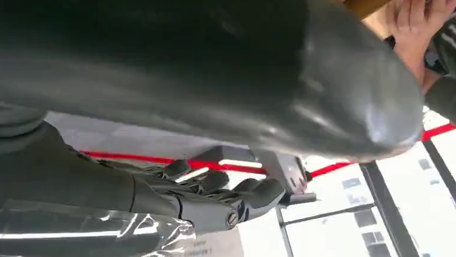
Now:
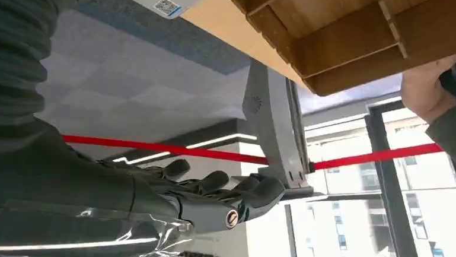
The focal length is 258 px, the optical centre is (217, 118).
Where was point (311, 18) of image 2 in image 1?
out of view
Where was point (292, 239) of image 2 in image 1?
out of view
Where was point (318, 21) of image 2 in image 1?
out of view
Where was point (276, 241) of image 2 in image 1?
out of view
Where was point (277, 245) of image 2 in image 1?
out of view
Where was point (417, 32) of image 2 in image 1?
out of view
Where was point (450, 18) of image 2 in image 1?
out of view
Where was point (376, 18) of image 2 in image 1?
out of view
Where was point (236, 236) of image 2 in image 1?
out of view
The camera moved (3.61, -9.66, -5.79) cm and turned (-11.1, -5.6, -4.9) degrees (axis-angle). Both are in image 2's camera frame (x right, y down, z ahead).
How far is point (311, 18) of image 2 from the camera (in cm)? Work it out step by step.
Match in image 1: out of view, so can't triangulate
Estimated depth ≈ 28.6 cm
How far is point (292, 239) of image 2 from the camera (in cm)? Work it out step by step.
Match in image 1: out of view, so can't triangulate
Estimated depth ≈ 375.2 cm
